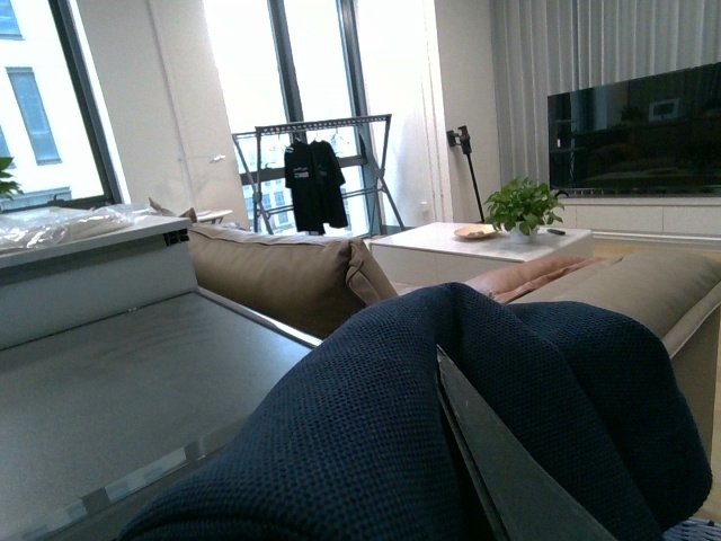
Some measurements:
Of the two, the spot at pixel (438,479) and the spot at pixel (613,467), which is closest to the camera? Pretty sure it's the spot at pixel (438,479).
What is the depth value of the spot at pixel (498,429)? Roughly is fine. It's about 7 centimeters away.
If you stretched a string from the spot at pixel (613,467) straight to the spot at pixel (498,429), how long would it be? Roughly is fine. Best guess: 4 centimeters.
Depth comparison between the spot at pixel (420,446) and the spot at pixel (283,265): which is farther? The spot at pixel (283,265) is further away.
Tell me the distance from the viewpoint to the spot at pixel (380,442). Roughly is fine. Maybe 7 centimeters.
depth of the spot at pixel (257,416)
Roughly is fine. About 8 centimeters.
